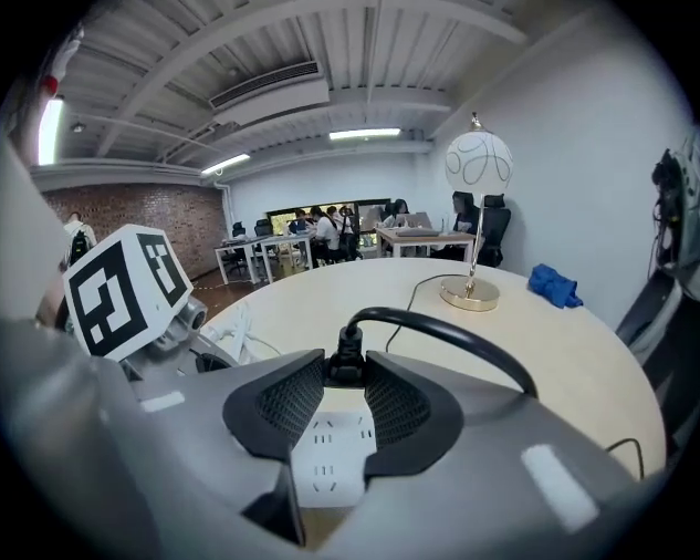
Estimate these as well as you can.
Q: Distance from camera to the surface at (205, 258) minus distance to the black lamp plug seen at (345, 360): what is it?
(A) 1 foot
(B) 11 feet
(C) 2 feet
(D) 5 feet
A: B
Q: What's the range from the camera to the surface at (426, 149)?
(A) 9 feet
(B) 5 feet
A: A
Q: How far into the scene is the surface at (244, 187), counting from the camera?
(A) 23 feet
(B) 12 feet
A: B
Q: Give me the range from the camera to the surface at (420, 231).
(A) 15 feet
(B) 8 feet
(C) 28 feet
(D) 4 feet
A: D
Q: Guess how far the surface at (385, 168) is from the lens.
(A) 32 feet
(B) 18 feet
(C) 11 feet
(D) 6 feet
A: C
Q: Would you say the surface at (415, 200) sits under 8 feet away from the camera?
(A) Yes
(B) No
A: B
